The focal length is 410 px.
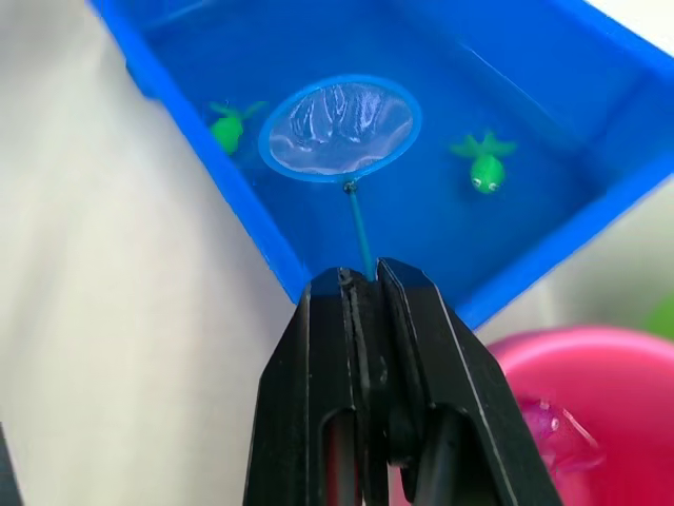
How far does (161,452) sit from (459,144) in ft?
0.737

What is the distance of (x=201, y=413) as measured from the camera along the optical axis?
8.27 inches

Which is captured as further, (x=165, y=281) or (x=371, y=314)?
(x=165, y=281)

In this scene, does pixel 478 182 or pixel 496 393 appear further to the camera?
pixel 478 182

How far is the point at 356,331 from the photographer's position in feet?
0.224

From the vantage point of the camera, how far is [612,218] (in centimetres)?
14.7

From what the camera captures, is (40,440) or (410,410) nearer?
(410,410)

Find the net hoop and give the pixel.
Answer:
(341, 125)

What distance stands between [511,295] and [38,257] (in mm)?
274

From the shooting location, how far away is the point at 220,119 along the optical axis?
24.8cm

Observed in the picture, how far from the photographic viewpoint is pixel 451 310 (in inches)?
2.69

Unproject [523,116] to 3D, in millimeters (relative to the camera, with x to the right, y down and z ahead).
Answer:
(108, -76, 234)

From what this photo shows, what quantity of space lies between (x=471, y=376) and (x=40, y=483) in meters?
0.237

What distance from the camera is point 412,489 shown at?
61mm

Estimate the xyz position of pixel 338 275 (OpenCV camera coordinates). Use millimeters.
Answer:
(1, 5, 80)

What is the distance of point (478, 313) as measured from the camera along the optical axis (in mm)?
138

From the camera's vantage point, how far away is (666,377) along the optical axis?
4.79 inches

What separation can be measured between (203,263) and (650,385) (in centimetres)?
21.6
